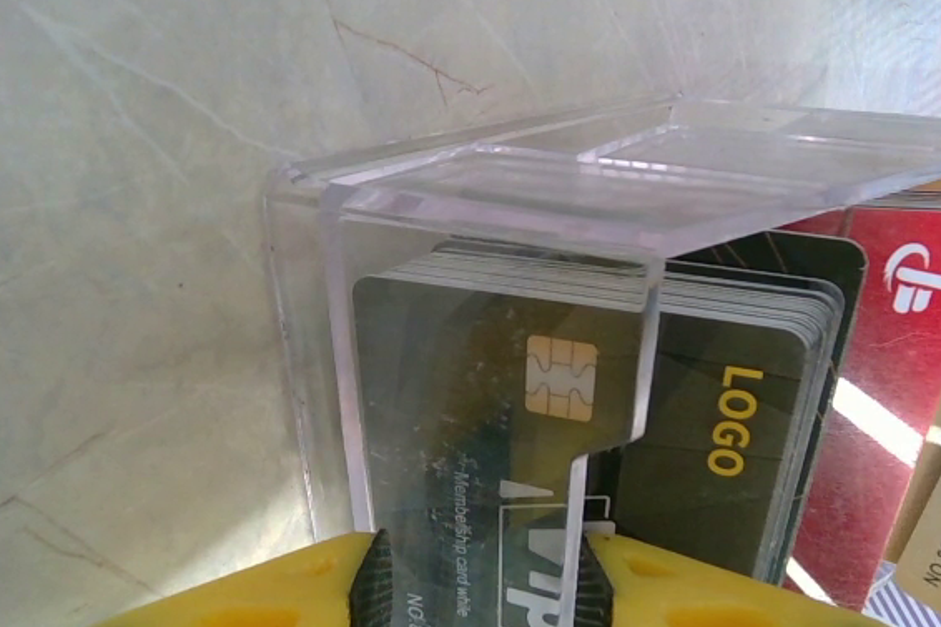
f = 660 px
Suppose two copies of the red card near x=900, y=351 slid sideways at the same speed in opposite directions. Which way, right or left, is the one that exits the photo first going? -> right
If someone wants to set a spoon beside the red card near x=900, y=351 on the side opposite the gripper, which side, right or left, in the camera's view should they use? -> right
